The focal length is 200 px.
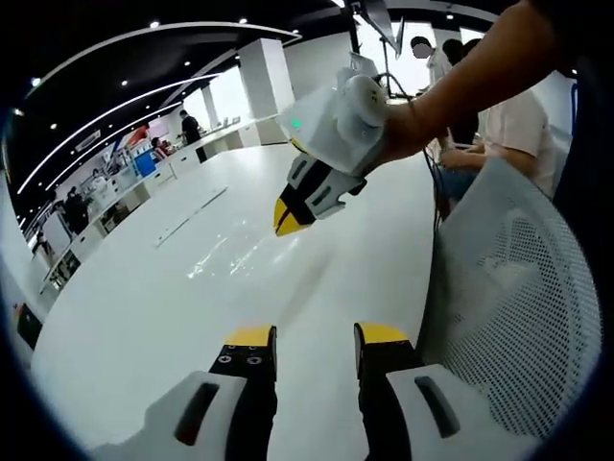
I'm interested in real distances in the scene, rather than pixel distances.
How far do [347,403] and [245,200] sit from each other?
0.496 m

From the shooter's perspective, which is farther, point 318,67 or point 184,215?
point 318,67

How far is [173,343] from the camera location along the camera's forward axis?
0.692 ft

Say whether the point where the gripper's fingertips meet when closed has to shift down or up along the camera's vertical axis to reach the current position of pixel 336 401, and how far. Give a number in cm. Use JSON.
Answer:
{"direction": "down", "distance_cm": 11.5}

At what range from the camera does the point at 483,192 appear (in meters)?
0.196

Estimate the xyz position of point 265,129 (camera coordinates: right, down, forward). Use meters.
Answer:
(-0.958, -2.066, 3.717)

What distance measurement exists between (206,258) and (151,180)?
7.226 feet

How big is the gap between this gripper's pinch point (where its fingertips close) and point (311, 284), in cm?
14.5

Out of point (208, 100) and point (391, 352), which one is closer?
point (391, 352)

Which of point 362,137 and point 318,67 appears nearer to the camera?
point 362,137

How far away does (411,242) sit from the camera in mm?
291

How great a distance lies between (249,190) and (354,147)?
0.477 meters

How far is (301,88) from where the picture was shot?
4.230 m

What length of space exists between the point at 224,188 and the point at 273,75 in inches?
164.80

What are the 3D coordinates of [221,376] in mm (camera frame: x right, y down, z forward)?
(-33, 53, 54)

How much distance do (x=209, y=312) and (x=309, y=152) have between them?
256 millimetres

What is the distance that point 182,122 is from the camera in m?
3.375

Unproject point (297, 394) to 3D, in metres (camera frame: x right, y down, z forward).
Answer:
(-0.014, 0.165, 0.155)

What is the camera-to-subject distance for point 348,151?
0.140 metres

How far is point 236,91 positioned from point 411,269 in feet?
19.827

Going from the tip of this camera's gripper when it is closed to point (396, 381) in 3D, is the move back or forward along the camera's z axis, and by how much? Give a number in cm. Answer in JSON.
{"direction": "back", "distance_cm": 7.4}

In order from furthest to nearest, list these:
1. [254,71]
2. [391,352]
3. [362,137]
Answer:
[254,71]
[362,137]
[391,352]

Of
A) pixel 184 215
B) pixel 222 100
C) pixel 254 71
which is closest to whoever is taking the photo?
pixel 184 215

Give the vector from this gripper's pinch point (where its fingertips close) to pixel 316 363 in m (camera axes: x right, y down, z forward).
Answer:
(0.007, 0.089, 0.057)

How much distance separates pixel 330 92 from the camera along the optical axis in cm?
11.9

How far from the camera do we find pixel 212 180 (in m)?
0.745

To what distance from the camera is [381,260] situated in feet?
0.908
